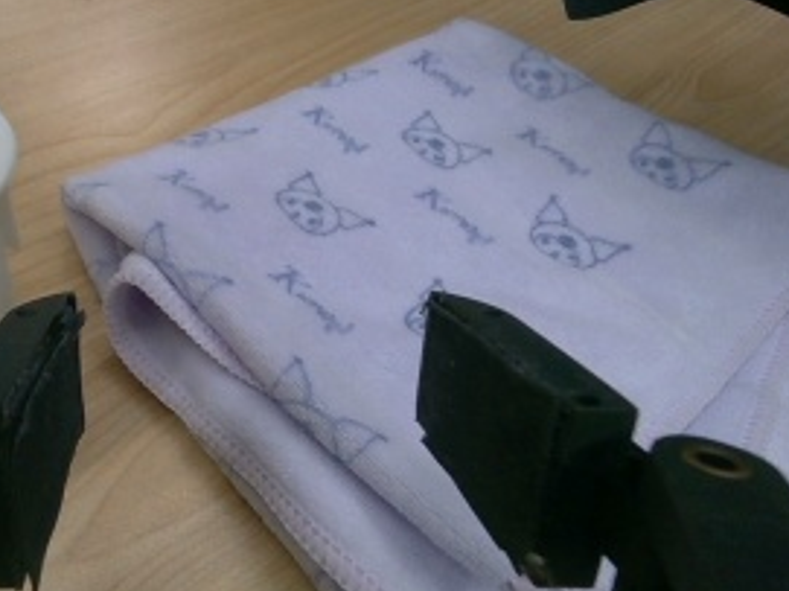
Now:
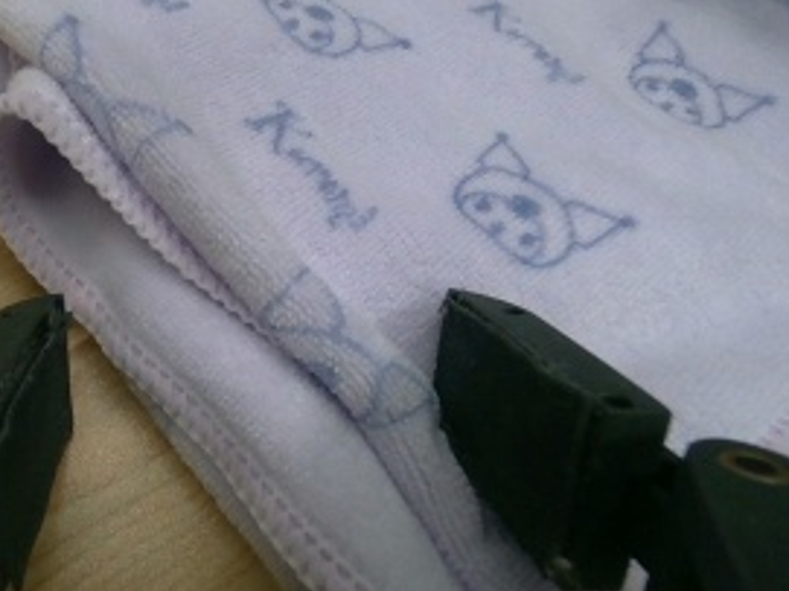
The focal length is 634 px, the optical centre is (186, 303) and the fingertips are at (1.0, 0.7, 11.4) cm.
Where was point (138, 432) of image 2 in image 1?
[208, 479]
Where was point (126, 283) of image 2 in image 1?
[200, 382]
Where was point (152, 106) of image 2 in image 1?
[208, 272]
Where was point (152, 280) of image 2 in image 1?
[215, 378]
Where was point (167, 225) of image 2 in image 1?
[220, 342]
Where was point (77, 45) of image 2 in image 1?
[163, 239]
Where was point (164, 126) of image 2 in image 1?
[215, 283]
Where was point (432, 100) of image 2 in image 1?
[390, 259]
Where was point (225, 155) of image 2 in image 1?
[258, 302]
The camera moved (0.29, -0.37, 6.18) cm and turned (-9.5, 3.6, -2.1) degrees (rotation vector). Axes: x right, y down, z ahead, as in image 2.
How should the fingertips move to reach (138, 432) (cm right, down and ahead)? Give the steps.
In image 1: (208, 479)
Lens distortion: small
With the camera's turn undone = (208, 479) rotated by (9.5, -3.6, 2.1) degrees = (164, 370)
Parallax in y = 370 − 432 = -62 px
Pixels from centre = 370 − 303 = 67 px
Depth = (focal length × move down − pixels from centre × move ahead) / parallax = (634 × (-0.37) − 67 × 6.18) / (-62) = (-234.58 − 414.06) / (-62) = -648.64 / (-62) = 10.5 cm
Right of the camera = (x − centre x) × depth / focal length = (138 − 186) × 10.5 / 634 = -0.8 cm
Down from the camera = (y − centre y) × depth / focal length = (432 − 303) × 10.5 / 634 = 2.1 cm
Offset = (right, down, depth) − fingertips = (-0.8, 2.1, 10.5) − (1.0, 0.7, 11.4) = (-1.8, 1.4, -0.9) cm
Would the fingertips close on that exact spot? maybe
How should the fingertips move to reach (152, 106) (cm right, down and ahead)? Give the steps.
In image 1: (208, 272)
Lens distortion: small
With the camera's turn undone = (208, 272) rotated by (9.5, -3.6, 2.1) degrees = (171, 165)
Parallax in y = 165 − 106 = 59 px
Pixels from centre = 165 − 303 = -138 px
Depth = (focal length × move down − pixels from centre × move ahead) / parallax = (634 × (-0.37) − (-138) × 6.18) / 59 = (-234.58 − (-852.84)) / 59 = 618.26 / 59 = 10.5 cm
Right of the camera = (x − centre x) × depth / focal length = (152 − 186) × 10.5 / 634 = -0.6 cm
Down from the camera = (y − centre y) × depth / focal length = (106 − 303) × 10.5 / 634 = -3.3 cm
Offset = (right, down, depth) − fingertips = (-0.6, -3.3, 10.5) − (1.0, 0.7, 11.4) = (-1.6, -4.0, -0.9) cm
Would the fingertips close on that exact spot? no
